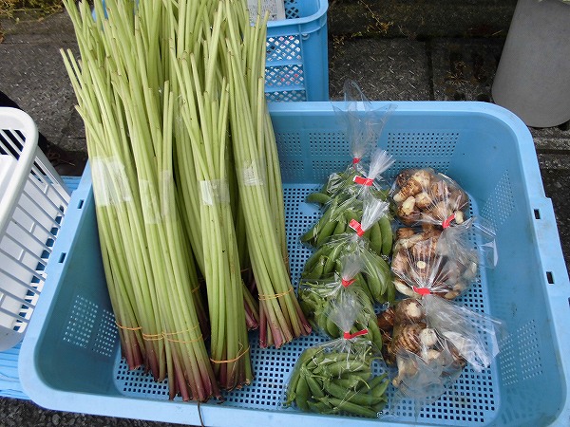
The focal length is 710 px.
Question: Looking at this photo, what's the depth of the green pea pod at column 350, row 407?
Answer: 0.949 m

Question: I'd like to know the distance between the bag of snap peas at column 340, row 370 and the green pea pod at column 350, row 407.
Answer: 0.050 m

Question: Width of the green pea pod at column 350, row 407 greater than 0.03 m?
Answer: no

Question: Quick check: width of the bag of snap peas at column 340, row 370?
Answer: 0.126 m

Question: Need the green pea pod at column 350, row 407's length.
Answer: 0.077 m

